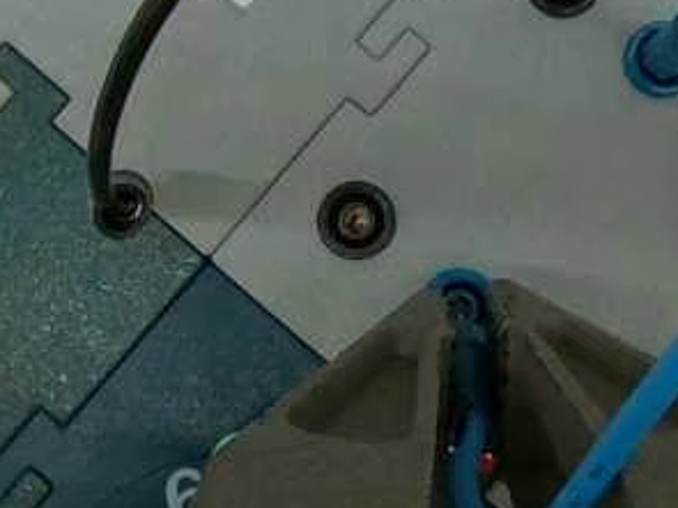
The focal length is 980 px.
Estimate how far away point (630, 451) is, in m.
0.083
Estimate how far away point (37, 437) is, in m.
0.164
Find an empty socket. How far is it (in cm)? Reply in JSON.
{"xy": [357, 214], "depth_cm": 16.8}
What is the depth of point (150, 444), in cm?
16.4
